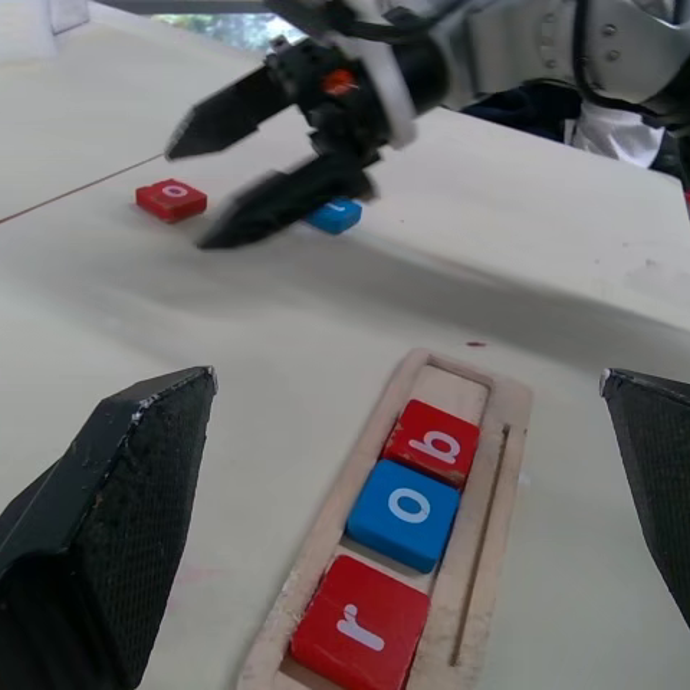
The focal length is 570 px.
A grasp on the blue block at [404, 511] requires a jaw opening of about 3 cm.
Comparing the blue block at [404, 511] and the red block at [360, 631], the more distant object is the blue block.
